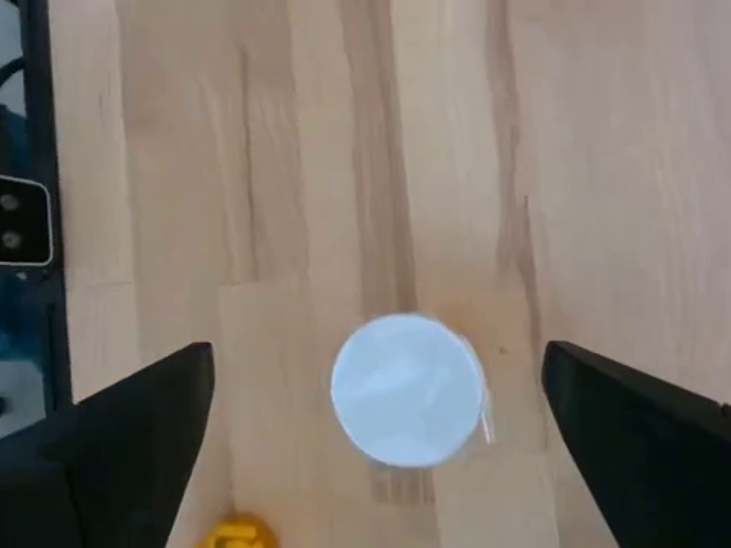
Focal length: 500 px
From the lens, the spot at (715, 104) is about 188 millimetres away.
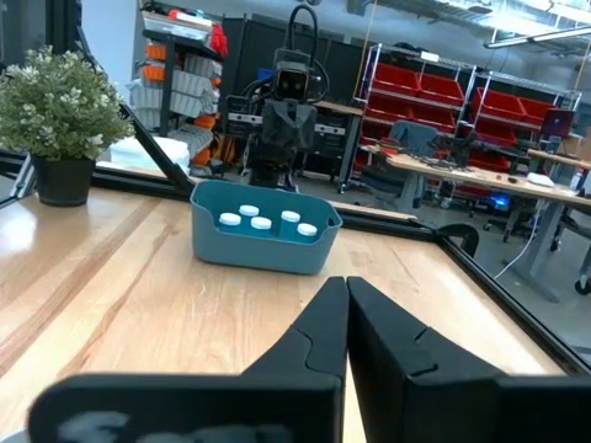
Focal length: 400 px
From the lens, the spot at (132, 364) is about 327 millimetres away.
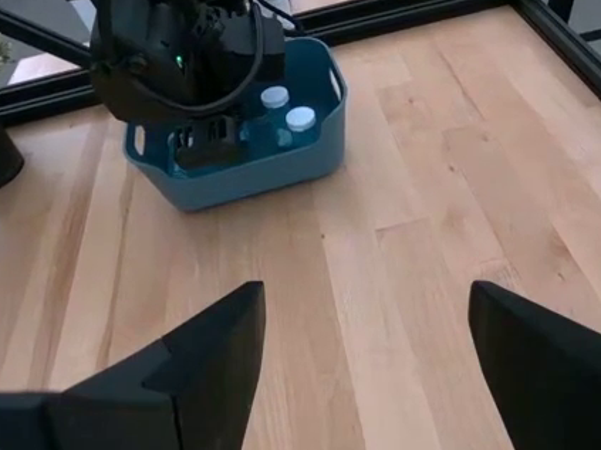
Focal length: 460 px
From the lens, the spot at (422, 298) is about 348 millimetres away.
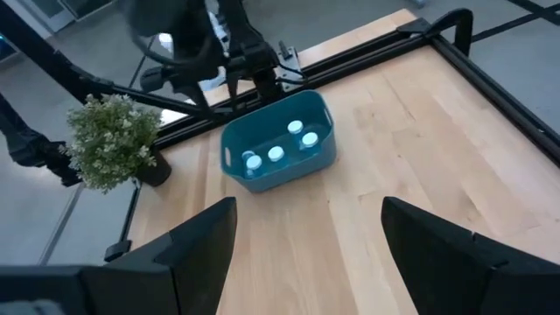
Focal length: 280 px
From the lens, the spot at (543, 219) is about 333 millimetres away.
